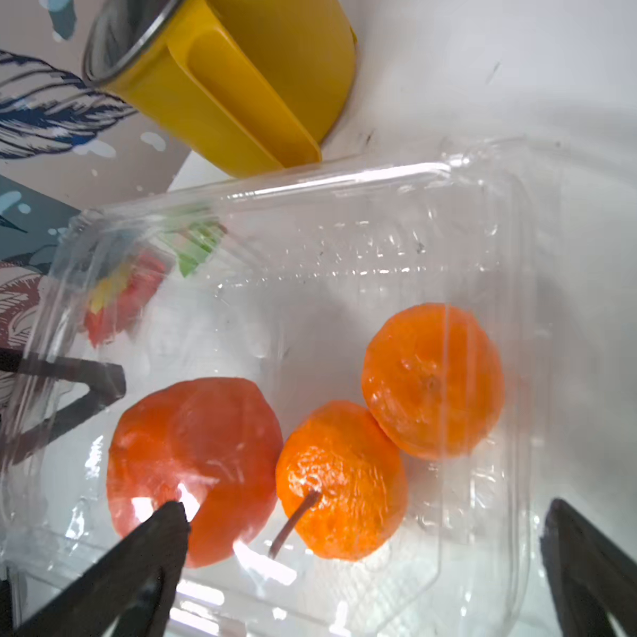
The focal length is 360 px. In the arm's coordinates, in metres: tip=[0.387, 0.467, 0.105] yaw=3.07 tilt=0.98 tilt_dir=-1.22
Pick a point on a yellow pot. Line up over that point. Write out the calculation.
Yellow pot: at (237, 71)
Spot straight below the gripper: (462, 502)
Error right in the picture ≈ -0.068 m
Error up in the picture ≈ 0.189 m
Picture right, in the arm's axes = (cos(yaw), sin(yaw)) = (cos(3.07), sin(3.07)) = (-0.997, 0.072)
Picture up, in the arm's axes = (-sin(yaw), cos(yaw)) = (-0.072, -0.997)
Move = error right · picture right + error up · picture up = -0.068 · (-0.997, 0.072) + 0.189 · (-0.072, -0.997) = (0.054, -0.193) m
New position = tip + move = (0.387, 0.467) + (0.054, -0.193) = (0.441, 0.274) m
Length of the move = √(0.054² + (-0.193)²) = 0.200 m
Lined up before the move (within 0.02 m)? 0.200 ≥ 0.02, so no
